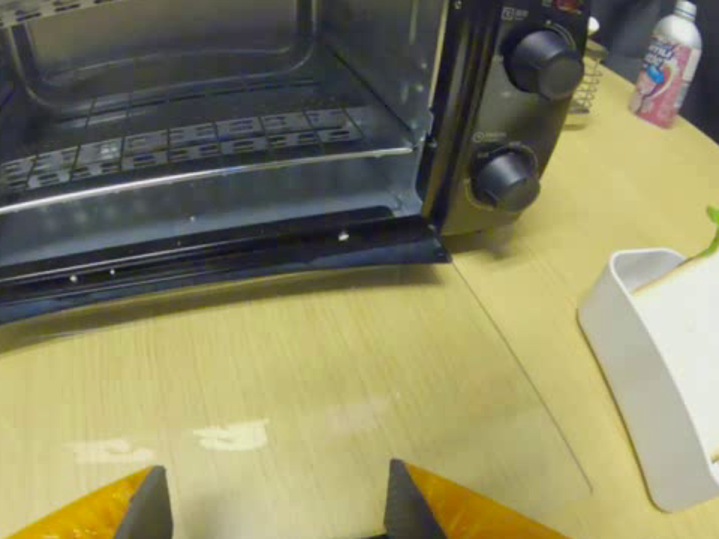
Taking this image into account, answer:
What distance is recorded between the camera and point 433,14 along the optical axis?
7.17 inches

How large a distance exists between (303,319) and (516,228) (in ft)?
0.535

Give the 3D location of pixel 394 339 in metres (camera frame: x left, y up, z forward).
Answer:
(-0.018, -0.039, 0.238)

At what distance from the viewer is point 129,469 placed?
0.171 m

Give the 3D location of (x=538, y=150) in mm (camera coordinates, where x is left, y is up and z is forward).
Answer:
(-92, 69, 233)

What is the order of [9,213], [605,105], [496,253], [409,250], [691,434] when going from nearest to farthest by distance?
[691,434] < [9,213] < [409,250] < [496,253] < [605,105]

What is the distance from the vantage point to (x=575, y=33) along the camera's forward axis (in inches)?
7.03

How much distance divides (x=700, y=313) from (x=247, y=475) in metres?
0.228

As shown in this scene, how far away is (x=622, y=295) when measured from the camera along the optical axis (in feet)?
0.698

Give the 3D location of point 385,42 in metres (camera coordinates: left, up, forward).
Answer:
(-0.018, 0.138, 0.235)

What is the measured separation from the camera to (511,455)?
0.629 feet

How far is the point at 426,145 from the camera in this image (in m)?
0.227

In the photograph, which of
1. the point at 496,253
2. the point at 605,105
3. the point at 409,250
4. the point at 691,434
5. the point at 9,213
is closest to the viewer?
the point at 691,434

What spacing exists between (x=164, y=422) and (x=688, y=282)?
10.43 inches

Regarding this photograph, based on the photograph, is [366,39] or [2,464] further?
[366,39]

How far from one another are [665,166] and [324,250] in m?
0.394

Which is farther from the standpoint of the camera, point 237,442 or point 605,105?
point 605,105

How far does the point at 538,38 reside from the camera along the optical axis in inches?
6.81

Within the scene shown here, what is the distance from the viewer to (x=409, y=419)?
8.01 inches

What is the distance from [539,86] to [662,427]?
0.173m

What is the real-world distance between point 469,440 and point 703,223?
0.325 metres

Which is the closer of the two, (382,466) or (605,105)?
(382,466)

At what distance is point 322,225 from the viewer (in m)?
0.241
